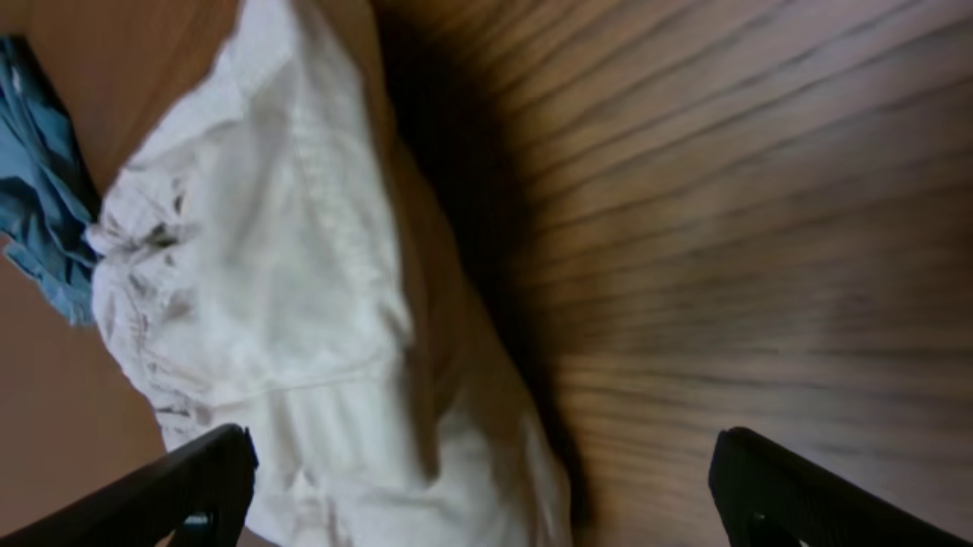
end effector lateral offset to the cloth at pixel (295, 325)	2 in to the left
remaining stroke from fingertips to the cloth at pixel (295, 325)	2 in
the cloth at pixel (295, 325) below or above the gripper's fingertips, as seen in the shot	above
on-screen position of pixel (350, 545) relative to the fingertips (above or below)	below
